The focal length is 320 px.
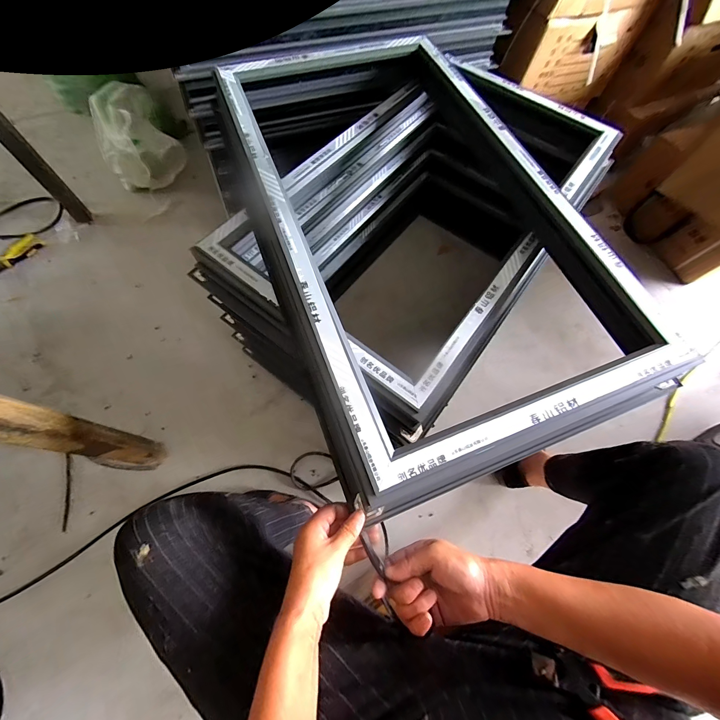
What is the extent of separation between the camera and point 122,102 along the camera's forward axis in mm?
1129

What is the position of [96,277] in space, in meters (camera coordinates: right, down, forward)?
(-0.874, -0.274, 1.073)

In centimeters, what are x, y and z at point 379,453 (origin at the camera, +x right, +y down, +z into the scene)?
(2.2, 10.6, 36.9)

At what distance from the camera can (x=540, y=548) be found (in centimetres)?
81.4

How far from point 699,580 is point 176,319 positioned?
1180 millimetres

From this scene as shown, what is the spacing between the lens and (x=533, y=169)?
56.2 centimetres

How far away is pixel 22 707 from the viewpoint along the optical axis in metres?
0.66

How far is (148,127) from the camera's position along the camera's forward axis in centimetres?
105.1

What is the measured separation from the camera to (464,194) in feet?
3.40

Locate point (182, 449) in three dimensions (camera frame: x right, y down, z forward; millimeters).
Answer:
(-484, 245, 884)

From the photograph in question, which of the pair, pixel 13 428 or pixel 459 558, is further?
pixel 13 428

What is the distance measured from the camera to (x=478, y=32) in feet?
2.92

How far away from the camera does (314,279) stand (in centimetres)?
45.8

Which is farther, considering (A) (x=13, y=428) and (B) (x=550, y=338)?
(B) (x=550, y=338)

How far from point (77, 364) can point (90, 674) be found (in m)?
0.75

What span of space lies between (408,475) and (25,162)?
1362 millimetres

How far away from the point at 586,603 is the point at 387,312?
896mm

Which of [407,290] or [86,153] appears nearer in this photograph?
[407,290]

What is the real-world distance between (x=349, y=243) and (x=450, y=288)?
1.298 ft

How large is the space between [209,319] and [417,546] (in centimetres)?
87.3

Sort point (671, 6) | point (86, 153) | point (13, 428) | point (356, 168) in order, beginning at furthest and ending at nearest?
point (86, 153)
point (671, 6)
point (356, 168)
point (13, 428)

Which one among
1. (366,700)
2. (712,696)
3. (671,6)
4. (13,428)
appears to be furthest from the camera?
(671,6)

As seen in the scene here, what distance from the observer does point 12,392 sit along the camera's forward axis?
3.066 feet
